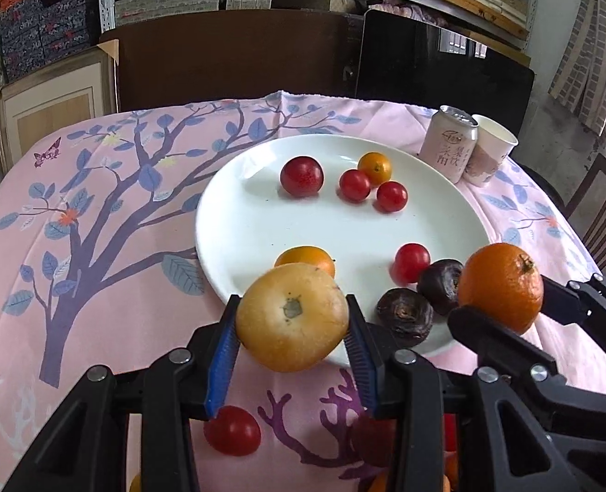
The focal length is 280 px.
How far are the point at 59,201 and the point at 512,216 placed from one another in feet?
1.840

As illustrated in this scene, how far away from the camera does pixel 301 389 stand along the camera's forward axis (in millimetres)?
161

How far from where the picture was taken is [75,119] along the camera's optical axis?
2.280 feet

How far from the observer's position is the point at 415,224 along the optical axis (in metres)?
0.264

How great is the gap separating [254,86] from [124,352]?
968 mm

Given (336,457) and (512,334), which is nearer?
(512,334)

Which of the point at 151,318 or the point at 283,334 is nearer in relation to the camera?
the point at 283,334

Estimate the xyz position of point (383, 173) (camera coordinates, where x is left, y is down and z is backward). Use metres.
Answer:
(-0.080, -0.071, -0.267)

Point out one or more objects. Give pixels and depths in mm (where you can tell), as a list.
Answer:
- white plate (245,223): 238 mm
- yellow-brown round fruit (291,315): 96 mm
- paper cup (487,155): 297 mm
- drink can (450,143): 286 mm
- pink cloth (41,280)

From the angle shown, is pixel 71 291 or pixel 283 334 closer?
pixel 283 334

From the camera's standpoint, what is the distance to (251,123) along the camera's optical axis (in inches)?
14.03

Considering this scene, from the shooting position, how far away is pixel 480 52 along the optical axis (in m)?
0.784

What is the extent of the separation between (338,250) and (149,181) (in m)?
0.214

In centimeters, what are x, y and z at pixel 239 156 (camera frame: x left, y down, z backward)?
(6.1, -8.6, -25.8)

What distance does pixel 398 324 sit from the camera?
6.58 inches

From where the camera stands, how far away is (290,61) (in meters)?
0.842

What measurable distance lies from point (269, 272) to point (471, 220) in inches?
8.85

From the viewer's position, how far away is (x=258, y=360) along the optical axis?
9.7cm
